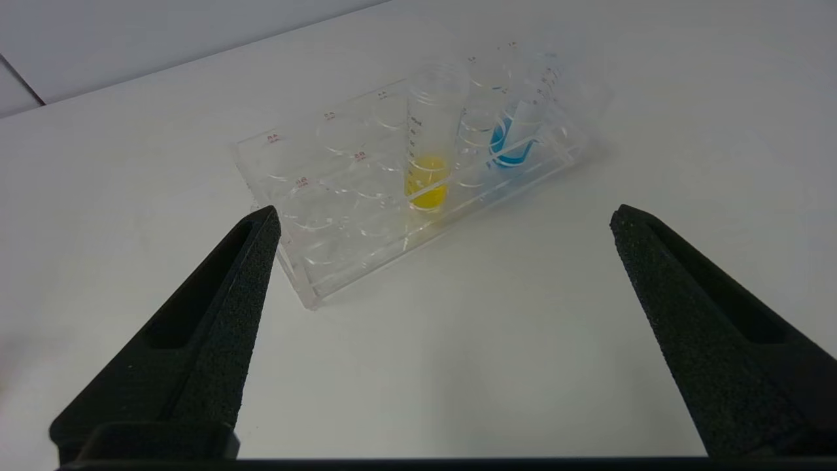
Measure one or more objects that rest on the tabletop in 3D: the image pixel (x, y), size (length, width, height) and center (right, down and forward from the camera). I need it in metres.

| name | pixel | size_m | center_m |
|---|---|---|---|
| clear plastic tube rack | [356, 186] | [0.322, 0.144, 0.122] | [0.031, -0.109, 0.297] |

